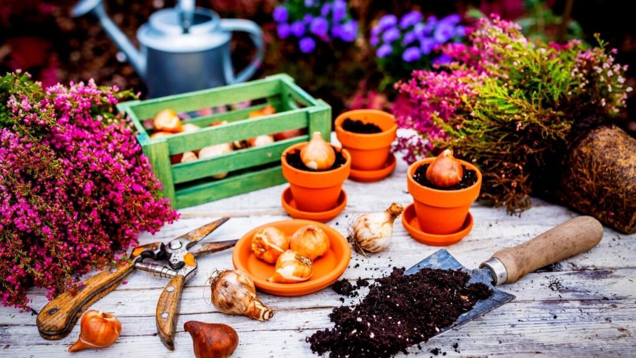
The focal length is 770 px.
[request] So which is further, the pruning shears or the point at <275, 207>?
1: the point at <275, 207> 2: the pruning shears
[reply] 1: the point at <275, 207>
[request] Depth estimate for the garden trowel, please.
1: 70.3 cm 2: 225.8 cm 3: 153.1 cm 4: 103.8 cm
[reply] 1: 70.3 cm
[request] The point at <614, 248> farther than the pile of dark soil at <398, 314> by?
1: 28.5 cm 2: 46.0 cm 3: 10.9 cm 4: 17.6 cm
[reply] 3: 10.9 cm
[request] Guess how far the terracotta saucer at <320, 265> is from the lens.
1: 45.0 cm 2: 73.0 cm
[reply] 2: 73.0 cm
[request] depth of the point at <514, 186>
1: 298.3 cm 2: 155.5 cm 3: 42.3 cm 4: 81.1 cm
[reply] 4: 81.1 cm
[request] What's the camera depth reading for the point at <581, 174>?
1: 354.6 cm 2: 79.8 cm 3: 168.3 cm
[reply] 2: 79.8 cm
